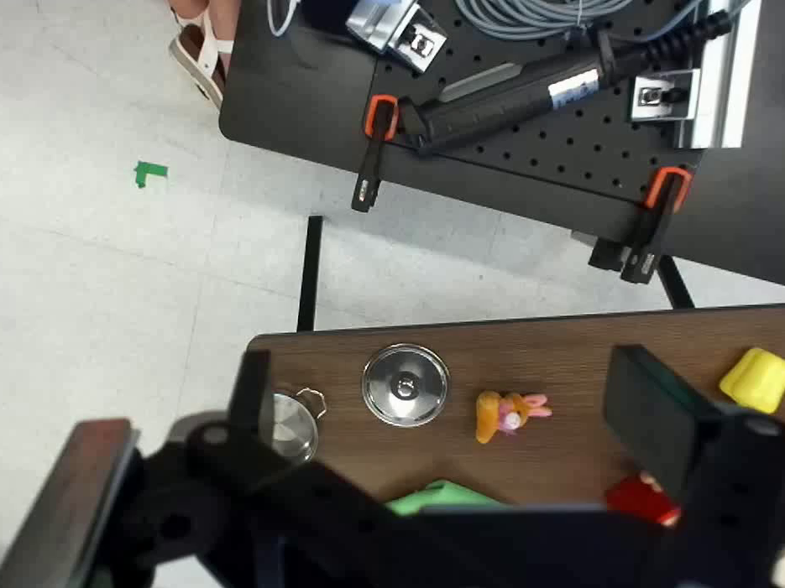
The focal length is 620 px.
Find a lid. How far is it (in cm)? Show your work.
Pixel: (403, 380)
Opposite edges: (362, 376), (445, 393)
Size in pixels = √((445 - 362)² + (393 - 376)²) = 85 px
Actual size ≈ 9.5 cm
Distance = focal length · actual size / size in pixels = 620 · 9.5 / 85 = 69.3 cm
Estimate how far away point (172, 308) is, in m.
1.472
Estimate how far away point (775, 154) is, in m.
0.578
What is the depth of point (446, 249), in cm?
135.1
